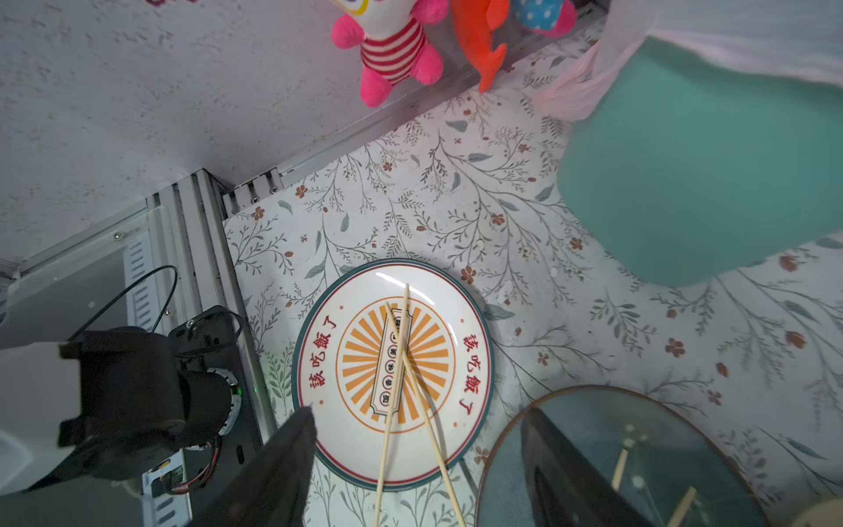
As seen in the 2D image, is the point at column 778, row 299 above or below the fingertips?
above

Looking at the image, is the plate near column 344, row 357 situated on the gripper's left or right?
left

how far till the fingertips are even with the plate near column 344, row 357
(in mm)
172

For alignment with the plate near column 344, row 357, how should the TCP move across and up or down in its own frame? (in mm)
80 left, 139 down

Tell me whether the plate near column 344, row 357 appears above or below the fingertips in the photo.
above

